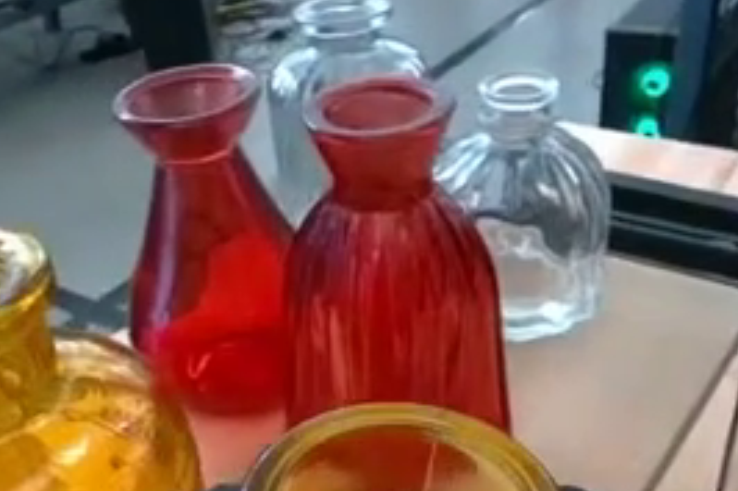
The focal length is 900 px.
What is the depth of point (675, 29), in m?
1.91
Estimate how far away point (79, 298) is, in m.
2.35
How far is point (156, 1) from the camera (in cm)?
340.7
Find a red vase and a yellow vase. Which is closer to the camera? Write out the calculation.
Red vase: pixel (206, 284), depth: about 27.1 cm
Yellow vase: pixel (18, 453), depth: about 13.9 cm
Depths: 13.9 < 27.1
Answer: yellow vase
